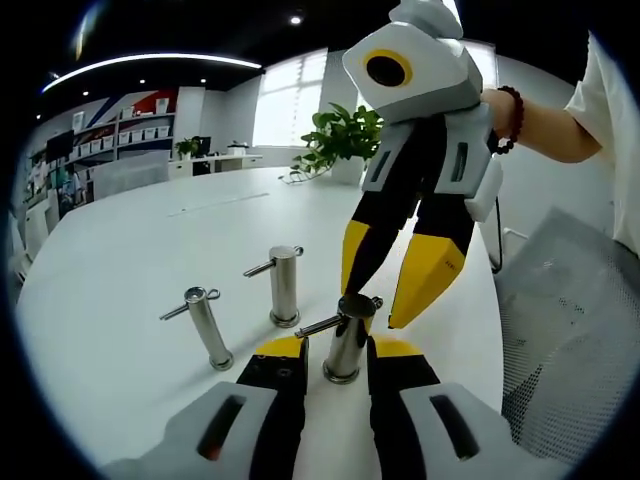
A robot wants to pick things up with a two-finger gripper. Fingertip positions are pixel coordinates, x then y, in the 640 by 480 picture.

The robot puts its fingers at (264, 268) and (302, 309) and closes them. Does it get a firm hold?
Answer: Yes

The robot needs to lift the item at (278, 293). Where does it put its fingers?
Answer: [[254, 285], [306, 297]]

